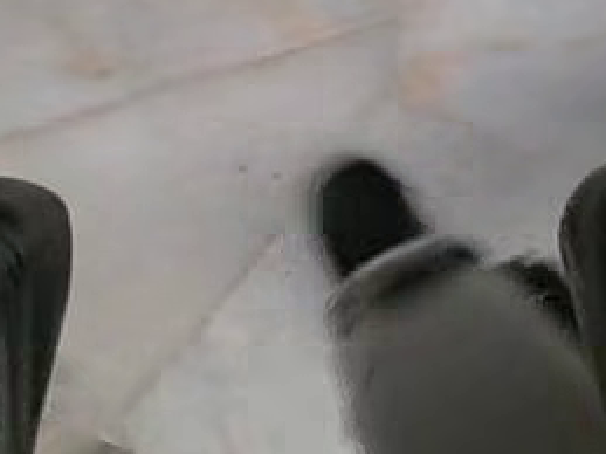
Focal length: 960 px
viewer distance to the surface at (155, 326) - 0.695 metres.
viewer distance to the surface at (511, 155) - 0.648 metres.
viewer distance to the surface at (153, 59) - 0.649 metres.
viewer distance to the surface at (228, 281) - 0.682 metres.
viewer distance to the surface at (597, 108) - 0.637 metres.
